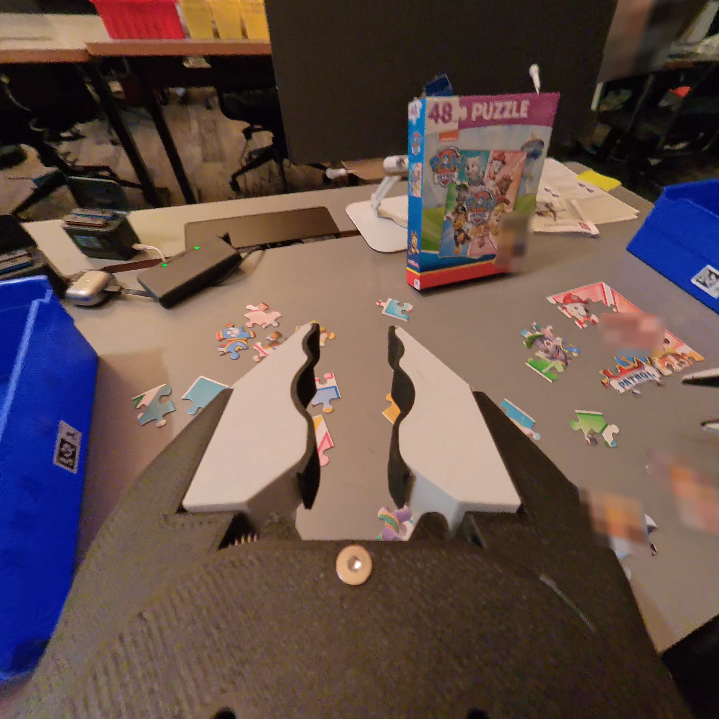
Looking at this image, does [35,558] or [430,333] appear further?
[430,333]

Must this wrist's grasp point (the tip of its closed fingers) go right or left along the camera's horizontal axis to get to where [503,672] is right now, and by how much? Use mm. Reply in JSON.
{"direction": "right", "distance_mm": 19}

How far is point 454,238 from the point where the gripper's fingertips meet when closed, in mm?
325

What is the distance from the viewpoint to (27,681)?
0.199 meters

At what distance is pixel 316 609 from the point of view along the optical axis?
0.045m

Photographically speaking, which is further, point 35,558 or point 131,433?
point 131,433

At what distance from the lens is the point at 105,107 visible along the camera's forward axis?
4.530 feet

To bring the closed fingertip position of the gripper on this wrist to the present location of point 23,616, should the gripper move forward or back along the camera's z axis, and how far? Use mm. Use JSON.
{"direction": "forward", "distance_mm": 29}

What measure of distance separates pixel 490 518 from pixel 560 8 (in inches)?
23.52

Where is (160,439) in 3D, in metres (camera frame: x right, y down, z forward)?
(-0.198, 0.079, 0.301)

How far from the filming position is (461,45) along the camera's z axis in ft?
1.171

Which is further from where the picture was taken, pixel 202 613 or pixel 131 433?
pixel 131 433

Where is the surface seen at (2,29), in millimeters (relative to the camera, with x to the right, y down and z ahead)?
(-1375, -1268, 1160)

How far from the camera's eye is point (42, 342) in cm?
25.8

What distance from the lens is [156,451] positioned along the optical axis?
293mm

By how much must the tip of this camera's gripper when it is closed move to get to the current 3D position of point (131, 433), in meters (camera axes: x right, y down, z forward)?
(-0.228, 0.088, 0.149)

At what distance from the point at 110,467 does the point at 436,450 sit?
13.15 inches

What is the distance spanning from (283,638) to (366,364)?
326mm

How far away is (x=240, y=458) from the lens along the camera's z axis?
7.2 centimetres

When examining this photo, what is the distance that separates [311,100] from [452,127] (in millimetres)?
162

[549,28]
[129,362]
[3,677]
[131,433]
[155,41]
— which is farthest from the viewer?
[155,41]

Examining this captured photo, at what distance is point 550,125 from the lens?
37.5 cm

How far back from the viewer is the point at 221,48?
3.743 ft

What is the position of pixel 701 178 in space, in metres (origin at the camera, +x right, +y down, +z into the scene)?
(2.706, -1.434, 2.384)

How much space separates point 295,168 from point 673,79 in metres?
2.556

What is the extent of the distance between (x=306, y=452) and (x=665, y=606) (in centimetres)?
35.0

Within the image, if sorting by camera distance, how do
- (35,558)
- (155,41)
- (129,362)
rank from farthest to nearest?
(155,41) > (129,362) > (35,558)
